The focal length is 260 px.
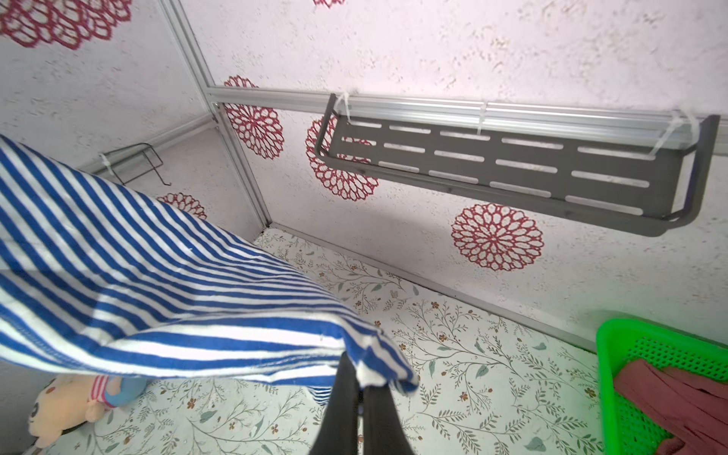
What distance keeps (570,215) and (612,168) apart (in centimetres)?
7.3

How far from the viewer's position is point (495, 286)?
0.604 metres

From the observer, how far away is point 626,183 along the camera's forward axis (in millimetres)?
310

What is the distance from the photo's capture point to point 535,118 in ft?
1.133

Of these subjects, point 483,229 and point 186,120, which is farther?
point 186,120

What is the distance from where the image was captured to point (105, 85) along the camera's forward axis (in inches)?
20.37

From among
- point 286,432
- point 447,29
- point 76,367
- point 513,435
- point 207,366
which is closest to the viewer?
point 207,366

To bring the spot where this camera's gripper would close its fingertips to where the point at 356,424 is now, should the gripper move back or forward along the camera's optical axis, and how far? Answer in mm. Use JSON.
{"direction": "back", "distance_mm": 29}

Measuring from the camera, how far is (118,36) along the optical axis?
1.693 ft

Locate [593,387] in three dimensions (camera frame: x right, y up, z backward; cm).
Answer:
(42.8, -28.1, -46.6)

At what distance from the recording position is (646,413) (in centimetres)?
42.1

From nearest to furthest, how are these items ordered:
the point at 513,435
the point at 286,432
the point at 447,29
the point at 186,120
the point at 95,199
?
the point at 95,199
the point at 447,29
the point at 513,435
the point at 286,432
the point at 186,120

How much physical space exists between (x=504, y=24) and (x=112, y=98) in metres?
0.733

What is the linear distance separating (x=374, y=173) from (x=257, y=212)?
2.068 ft

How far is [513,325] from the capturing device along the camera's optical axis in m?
0.566

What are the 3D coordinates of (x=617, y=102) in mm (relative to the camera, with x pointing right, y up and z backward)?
(321, 140, -317)

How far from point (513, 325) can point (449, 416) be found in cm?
23.5

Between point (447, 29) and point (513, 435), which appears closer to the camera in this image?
point (447, 29)

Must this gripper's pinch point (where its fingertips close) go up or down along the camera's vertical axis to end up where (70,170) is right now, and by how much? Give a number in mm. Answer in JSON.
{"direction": "up", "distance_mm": 85}

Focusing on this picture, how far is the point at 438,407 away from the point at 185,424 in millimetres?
498

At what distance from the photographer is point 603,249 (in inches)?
17.10

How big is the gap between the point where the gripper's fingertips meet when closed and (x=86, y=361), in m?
0.165

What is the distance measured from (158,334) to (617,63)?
0.498 metres

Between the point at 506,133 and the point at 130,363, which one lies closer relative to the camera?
the point at 130,363

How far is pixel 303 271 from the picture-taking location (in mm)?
751

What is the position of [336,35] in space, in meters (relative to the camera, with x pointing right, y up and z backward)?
(-0.043, 0.302, -0.440)

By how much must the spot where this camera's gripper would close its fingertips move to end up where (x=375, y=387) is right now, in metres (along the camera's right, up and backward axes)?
(0.004, 0.006, 0.021)
